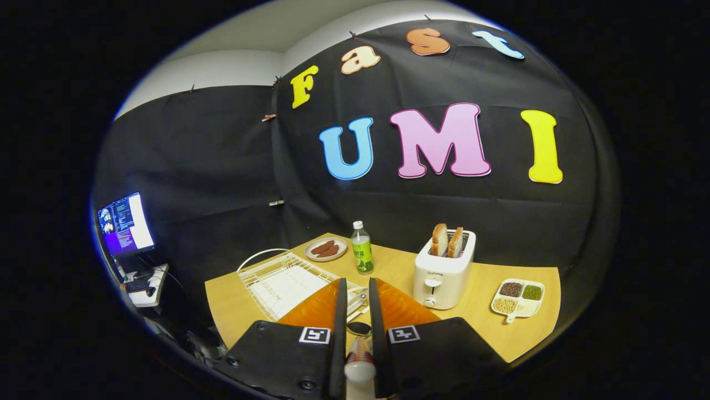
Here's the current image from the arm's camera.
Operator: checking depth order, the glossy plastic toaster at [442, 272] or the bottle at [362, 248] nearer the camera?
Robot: The glossy plastic toaster
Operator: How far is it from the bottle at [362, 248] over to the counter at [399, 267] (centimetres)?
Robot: 16.9cm
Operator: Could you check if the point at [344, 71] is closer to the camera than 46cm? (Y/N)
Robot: N
